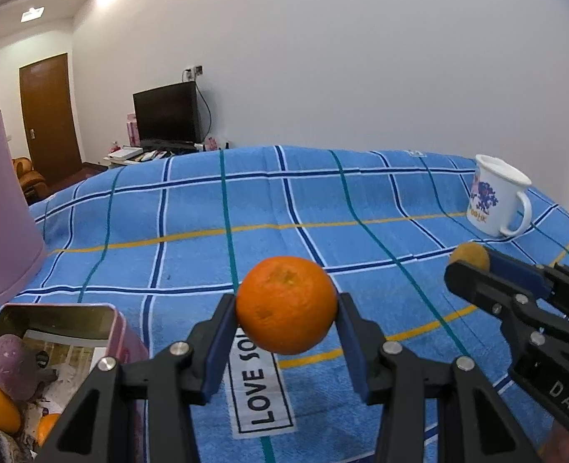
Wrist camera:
Give an estimate of the distance between point [210, 75] and point [96, 100].
[A] 20.2 ft [B] 6.9 ft [C] 11.8 ft [D] 34.6 ft
Answer: [B] 6.9 ft
How much distance separates the camera from point [96, 100]?
[A] 10.9 ft [B] 7.2 ft [C] 16.3 ft
Answer: [B] 7.2 ft
please estimate depth for point [210, 75]
[A] 4.7 ft [B] 3.0 ft
Answer: [A] 4.7 ft
Say the depth of point [367, 277].
[A] 1.5 ft [B] 0.7 ft
Answer: [B] 0.7 ft
how far is point [138, 110] from point [106, 124] in real life
[A] 3.7 ft [B] 10.8 ft [C] 5.3 ft [D] 7.6 ft
Answer: [A] 3.7 ft
Can you see whether point [89, 124] or point [138, 110] is farther from the camera?
[A] point [89, 124] [B] point [138, 110]
Answer: [A] point [89, 124]
Is point [279, 345] less than 0.8 ft away from where the picture was taken?
[A] Yes [B] No
Answer: [A] Yes
